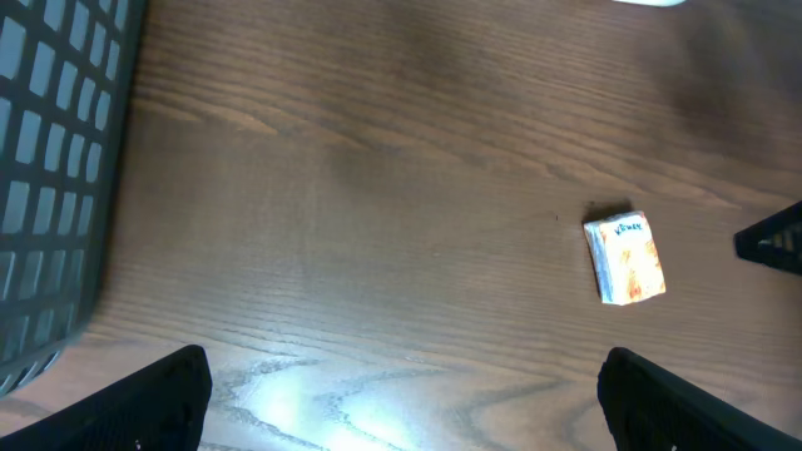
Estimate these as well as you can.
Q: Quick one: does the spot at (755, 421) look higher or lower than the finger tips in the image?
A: Lower.
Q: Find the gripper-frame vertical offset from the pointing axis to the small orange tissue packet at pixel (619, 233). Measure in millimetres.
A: Down by 85 millimetres.
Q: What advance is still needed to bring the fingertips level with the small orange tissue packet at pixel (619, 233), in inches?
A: 9.3 inches.
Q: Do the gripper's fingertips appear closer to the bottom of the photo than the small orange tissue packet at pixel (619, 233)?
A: Yes.
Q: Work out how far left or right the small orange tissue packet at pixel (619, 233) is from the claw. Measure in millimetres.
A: Right by 183 millimetres.
